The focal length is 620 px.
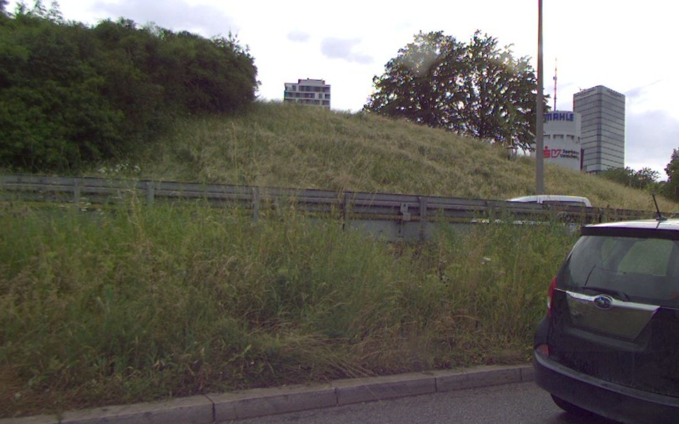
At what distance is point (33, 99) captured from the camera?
22.2 m

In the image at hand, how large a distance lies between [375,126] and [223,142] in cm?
1203

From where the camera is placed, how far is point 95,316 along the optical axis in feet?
17.2

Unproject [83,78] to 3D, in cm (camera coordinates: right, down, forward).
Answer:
(-922, -462, 2297)

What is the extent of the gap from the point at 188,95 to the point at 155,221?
25.8 metres

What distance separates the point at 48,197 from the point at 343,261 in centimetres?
336

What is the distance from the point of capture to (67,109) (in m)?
22.4

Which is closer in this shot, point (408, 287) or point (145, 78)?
point (408, 287)

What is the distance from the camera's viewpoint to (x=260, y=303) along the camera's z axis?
5989 millimetres

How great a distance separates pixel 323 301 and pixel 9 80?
19.9 meters

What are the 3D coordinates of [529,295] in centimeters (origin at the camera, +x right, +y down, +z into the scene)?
(133, 56, 424)

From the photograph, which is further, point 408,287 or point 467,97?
point 467,97

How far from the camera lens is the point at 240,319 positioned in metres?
5.82

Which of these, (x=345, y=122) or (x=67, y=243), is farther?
(x=345, y=122)

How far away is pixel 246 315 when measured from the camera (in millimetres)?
5981

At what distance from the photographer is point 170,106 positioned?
30344mm

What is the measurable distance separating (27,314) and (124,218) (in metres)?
1.50

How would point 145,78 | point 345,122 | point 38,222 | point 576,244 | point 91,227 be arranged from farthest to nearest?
1. point 345,122
2. point 145,78
3. point 91,227
4. point 38,222
5. point 576,244

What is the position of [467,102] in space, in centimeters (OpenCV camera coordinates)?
(1026, -842, 4905)

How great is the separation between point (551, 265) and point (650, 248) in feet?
2.26

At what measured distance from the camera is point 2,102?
69.0ft

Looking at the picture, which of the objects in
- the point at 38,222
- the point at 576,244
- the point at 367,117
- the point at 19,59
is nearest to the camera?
the point at 576,244

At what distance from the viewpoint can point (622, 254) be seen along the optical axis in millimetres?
3869
